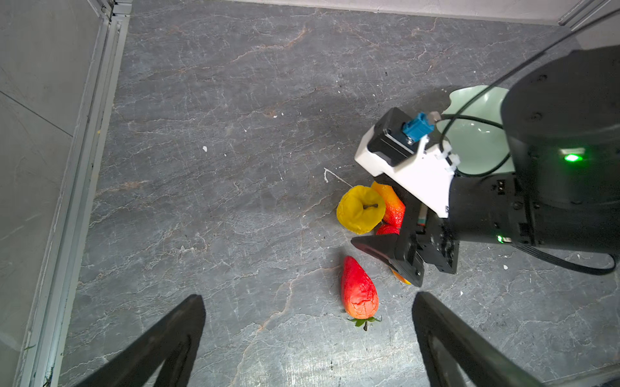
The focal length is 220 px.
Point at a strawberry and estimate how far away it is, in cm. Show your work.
Pixel: (358, 291)
Edges: (341, 297), (375, 287)
Span in the image = √((375 − 341)² + (297 − 287)²) = 35 px
Actual span ≈ 4.6 cm
Depth = focal length × actual span ÷ span in the image = 220 × 4.6 ÷ 35 = 28.9 cm
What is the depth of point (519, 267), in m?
0.366
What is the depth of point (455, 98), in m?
0.385
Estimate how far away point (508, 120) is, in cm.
12.3
